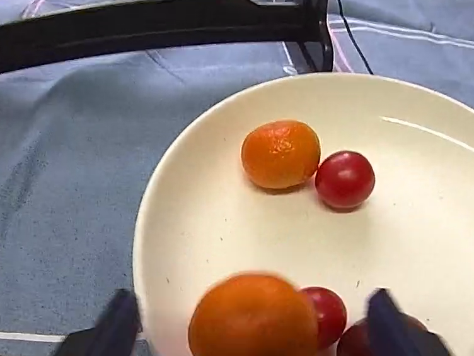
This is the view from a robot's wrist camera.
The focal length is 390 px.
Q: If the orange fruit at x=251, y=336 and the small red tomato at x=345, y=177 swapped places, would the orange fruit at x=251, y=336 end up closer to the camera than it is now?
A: no
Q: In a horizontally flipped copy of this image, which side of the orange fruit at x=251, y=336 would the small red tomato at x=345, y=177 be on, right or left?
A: left
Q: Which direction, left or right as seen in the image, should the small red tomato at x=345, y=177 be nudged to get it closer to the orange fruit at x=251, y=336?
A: left
